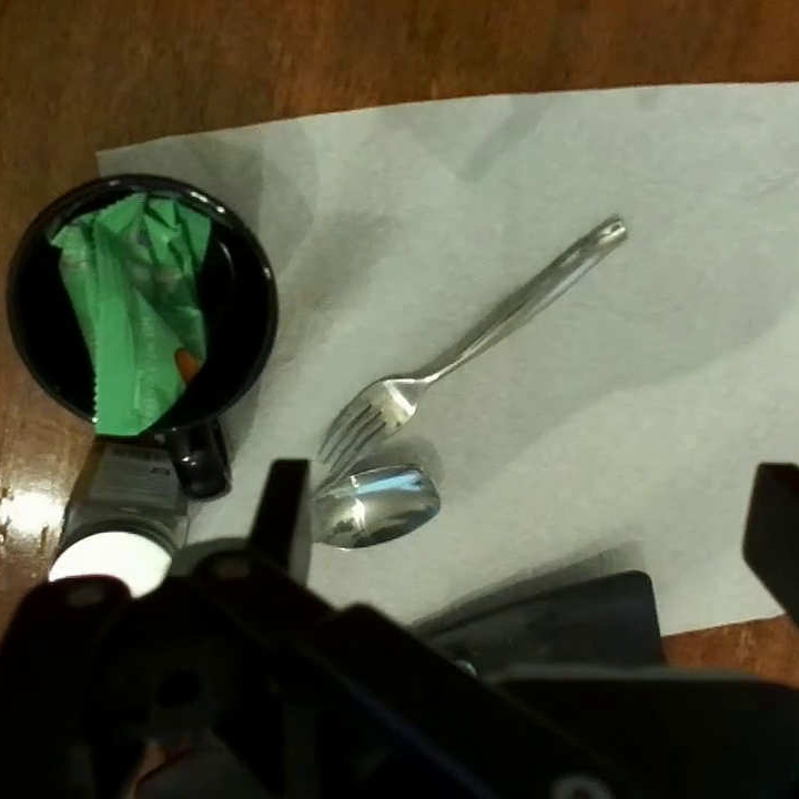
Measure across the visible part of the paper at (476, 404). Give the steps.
Real size ~ 23.6 cm
Opposite edges: (465, 98), (484, 594)
Size in the image = sqrt((484 - 465)**2 + (594 - 98)**2) = 496 px
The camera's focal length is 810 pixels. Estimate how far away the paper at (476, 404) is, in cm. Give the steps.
Distance from the camera = focal length * real size / size in the image = 810 * 23.6 / 496 = 38.5 cm
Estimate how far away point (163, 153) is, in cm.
33.0
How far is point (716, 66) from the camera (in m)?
0.38
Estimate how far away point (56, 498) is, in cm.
35.6
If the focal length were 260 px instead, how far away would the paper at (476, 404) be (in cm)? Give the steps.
Distance from the camera = focal length * real size / size in the image = 260 * 23.6 / 496 = 12.4 cm
